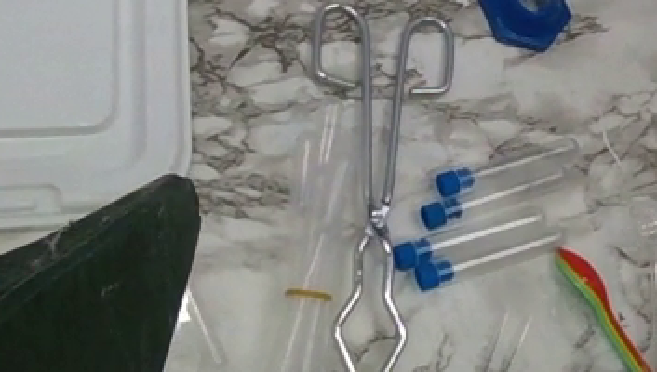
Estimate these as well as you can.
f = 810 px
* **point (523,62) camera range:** 0.446 m
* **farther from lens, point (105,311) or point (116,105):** point (116,105)
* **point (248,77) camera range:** 0.419 m
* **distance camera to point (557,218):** 0.425 m
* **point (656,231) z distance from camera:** 0.431 m
